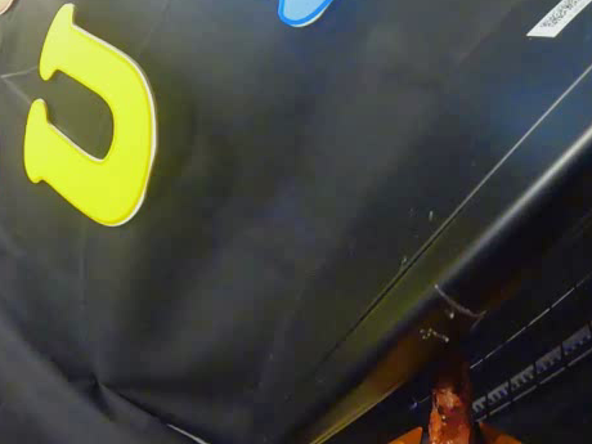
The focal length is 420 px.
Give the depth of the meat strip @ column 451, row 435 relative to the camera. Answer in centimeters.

Roughly 9.6 centimeters from the viewpoint.

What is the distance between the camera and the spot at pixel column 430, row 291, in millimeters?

Maybe 77 millimeters.

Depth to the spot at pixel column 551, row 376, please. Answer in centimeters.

Somewhere near 20.1 centimeters.

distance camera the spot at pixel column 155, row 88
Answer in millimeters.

The depth is 462 millimeters.

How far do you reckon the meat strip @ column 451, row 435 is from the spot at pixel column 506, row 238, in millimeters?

Roughly 74 millimeters.

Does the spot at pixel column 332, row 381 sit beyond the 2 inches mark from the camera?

Yes.

